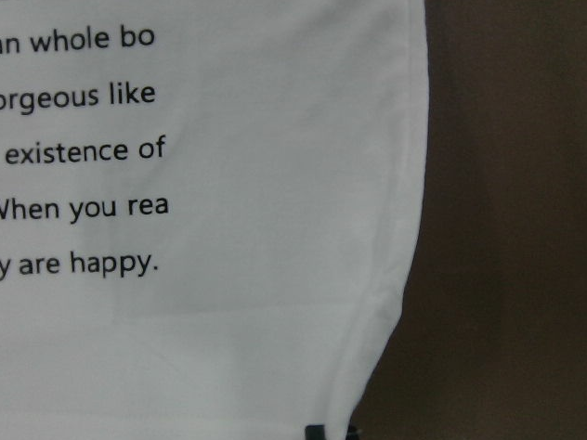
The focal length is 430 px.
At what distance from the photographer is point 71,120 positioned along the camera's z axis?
6.48 inches

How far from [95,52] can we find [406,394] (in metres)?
0.177

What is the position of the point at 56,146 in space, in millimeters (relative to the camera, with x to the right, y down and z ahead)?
(-91, -28, 165)

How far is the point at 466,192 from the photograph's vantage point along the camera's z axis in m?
0.163

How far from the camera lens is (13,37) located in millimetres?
165

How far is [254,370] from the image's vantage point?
0.533 feet

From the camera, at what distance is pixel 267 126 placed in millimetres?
163

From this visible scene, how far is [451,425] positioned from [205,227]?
0.122 meters

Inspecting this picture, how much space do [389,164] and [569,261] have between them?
0.078m

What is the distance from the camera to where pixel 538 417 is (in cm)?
16.5

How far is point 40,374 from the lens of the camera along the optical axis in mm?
167

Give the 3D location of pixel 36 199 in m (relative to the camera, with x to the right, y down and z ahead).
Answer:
(-0.099, -0.008, 0.166)

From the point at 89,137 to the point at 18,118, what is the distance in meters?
0.029

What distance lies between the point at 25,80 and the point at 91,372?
116mm

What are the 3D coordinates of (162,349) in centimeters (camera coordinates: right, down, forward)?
(-5.0, 5.0, 16.5)

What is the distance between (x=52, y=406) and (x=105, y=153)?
101 mm

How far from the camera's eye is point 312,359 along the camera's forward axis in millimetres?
160

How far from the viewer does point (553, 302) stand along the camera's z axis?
16.3cm
